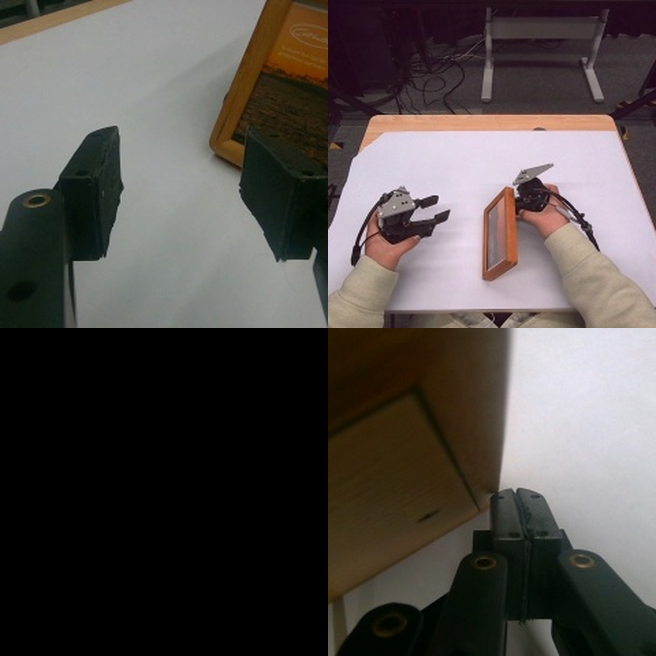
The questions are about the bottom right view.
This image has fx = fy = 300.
> How far back from the lens is the point at column 536, row 571?
Options: 7.6 cm | 49.4 cm | 14.2 cm | 26.4 cm
7.6 cm
> Could you estimate how far the point at column 475, row 526 is from the camera?
Options: 21.0 cm | 11.0 cm
11.0 cm
> For the point at column 515, row 506 and the point at column 641, row 626, which is farther from the camera?
Options: the point at column 641, row 626 | the point at column 515, row 506
the point at column 515, row 506
> Which is nearest the camera out of the point at column 540, row 563 and the point at column 575, row 497?
Options: the point at column 575, row 497 | the point at column 540, row 563
the point at column 540, row 563
> What is the depth value of the point at column 556, row 403?
Options: 10.9 cm | 15.4 cm
15.4 cm
> how far is it the point at column 556, row 403 to the point at column 475, row 526
Options: 37.5 cm | 17.7 cm | 8.4 cm
8.4 cm
> Please give distance of the point at column 575, row 497 from the point at column 536, row 571.
Options: 9.7 cm | 5.9 cm
5.9 cm
